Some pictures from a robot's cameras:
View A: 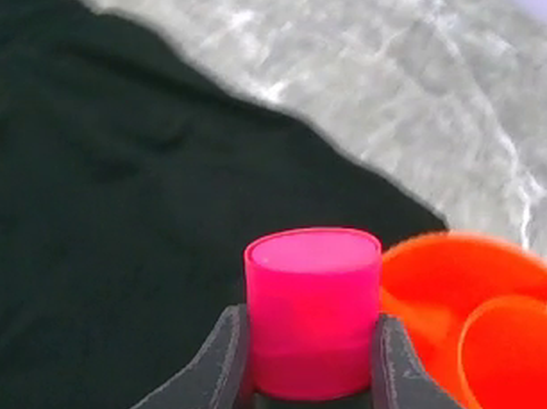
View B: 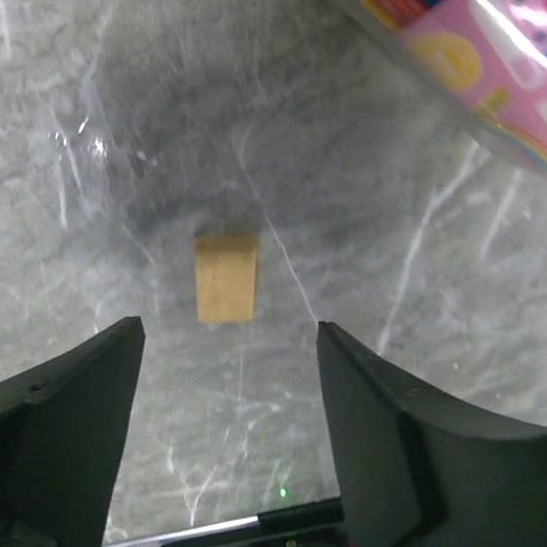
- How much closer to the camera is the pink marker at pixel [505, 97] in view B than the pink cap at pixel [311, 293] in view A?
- 2.4 cm
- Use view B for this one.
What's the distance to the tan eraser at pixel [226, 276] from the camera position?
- About 16.0 cm
